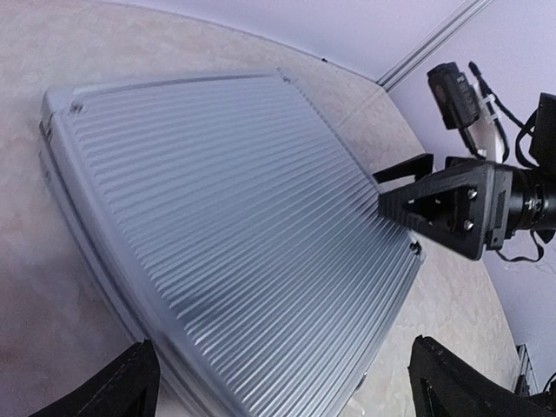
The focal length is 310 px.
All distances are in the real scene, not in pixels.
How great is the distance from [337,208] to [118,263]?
5.35 inches

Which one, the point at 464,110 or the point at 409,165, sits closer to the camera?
the point at 464,110

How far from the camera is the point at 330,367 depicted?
13.2cm

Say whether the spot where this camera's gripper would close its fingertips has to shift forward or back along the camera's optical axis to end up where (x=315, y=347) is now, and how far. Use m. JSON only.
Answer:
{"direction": "forward", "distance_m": 0.039}

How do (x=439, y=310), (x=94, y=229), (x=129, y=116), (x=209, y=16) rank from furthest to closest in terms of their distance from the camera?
(x=209, y=16) > (x=439, y=310) > (x=129, y=116) > (x=94, y=229)

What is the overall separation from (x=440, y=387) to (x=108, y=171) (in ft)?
0.478

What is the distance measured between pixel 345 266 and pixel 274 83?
149 millimetres

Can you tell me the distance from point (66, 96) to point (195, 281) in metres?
0.109

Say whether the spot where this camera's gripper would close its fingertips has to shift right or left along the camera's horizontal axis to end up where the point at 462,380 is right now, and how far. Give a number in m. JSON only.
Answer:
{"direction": "right", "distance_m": 0.047}

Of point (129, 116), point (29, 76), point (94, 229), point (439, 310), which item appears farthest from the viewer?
point (439, 310)

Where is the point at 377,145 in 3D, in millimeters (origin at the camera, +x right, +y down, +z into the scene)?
(152, -98, 450)

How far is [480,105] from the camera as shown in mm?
198

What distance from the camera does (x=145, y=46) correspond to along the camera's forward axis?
0.259 metres

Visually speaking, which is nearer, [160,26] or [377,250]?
[377,250]

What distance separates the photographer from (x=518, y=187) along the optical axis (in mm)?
191

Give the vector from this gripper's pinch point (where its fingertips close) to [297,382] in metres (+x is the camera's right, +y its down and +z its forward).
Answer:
(0.007, 0.025, 0.025)

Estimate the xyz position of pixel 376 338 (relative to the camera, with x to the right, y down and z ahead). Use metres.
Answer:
(0.056, 0.074, 0.159)

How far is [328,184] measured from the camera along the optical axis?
202mm

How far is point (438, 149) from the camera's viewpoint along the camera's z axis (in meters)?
0.650

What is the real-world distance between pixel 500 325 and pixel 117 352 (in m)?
0.616

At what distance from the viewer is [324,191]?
0.196 m

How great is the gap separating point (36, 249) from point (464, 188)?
265 mm

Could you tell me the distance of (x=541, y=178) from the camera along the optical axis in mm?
196

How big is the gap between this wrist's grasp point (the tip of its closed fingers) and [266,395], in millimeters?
29

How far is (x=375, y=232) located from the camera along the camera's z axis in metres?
0.208

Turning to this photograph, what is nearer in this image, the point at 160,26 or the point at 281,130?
the point at 281,130

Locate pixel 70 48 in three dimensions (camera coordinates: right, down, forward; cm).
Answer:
(-18.5, -14.3, 20.2)
